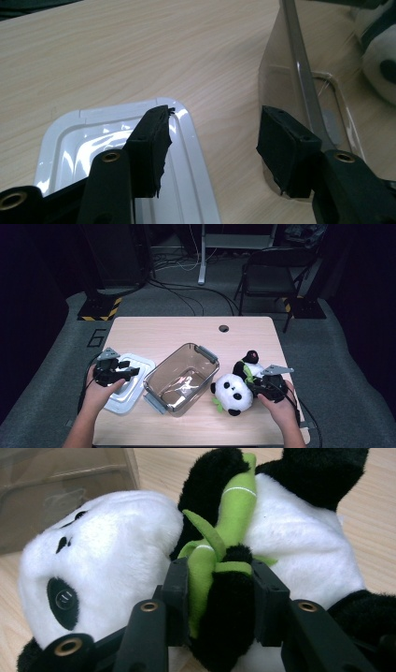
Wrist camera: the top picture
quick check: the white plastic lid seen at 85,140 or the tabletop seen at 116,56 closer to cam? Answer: The white plastic lid.
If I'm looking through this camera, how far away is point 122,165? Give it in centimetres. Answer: 6.5 cm.
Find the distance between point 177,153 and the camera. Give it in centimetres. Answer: 22.6 cm.
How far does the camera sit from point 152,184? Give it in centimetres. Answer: 7.7 cm.
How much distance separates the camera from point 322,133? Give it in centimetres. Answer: 9.5 cm.
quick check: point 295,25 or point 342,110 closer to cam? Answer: Point 295,25.
